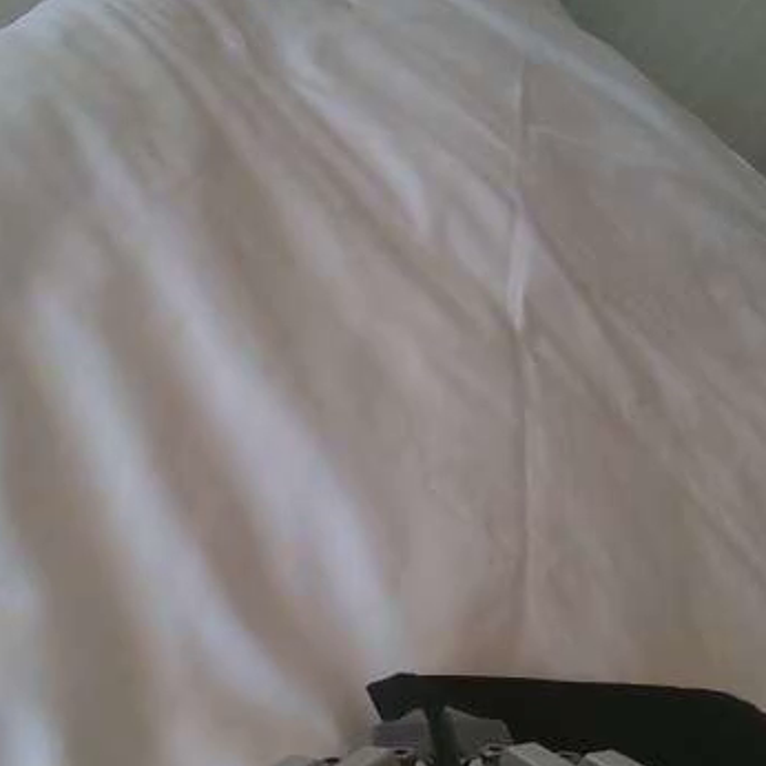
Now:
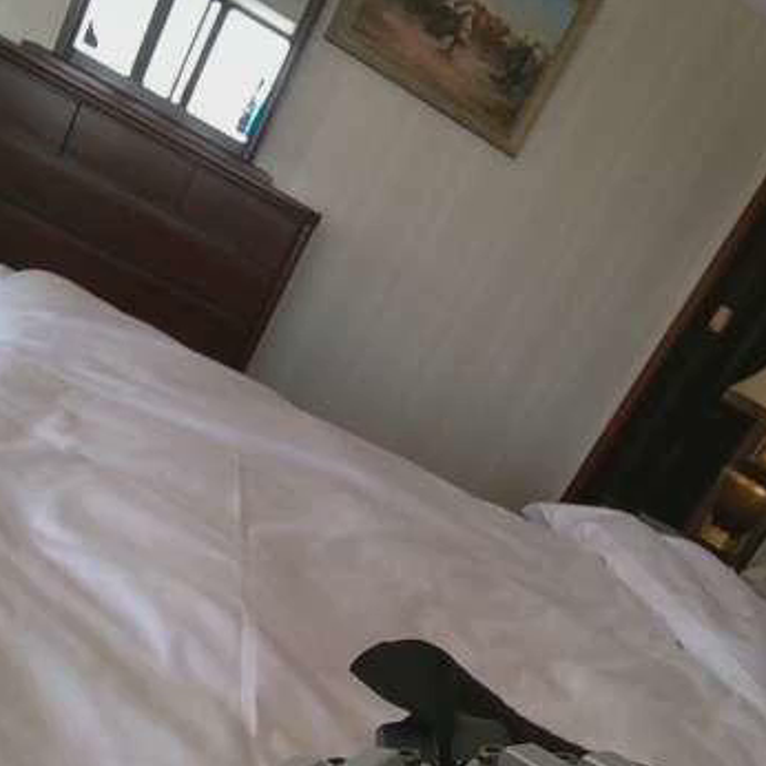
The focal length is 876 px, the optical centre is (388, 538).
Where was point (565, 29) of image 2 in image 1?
out of view
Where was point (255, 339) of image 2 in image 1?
out of view
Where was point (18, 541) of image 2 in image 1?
[269, 68]
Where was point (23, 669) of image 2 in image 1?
[264, 191]
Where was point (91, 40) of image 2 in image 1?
out of view
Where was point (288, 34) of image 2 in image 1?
out of view
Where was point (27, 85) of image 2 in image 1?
out of view
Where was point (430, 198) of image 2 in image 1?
out of view
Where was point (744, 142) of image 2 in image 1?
out of view
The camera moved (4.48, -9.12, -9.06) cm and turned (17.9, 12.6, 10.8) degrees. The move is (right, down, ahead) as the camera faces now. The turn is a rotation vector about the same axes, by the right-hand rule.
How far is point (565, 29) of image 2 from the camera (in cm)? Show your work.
Match in image 1: out of view, so can't triangulate
Estimated depth ≈ 310.4 cm
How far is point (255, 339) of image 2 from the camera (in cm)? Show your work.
Match in image 1: out of view, so can't triangulate
Estimated depth ≈ 288.5 cm
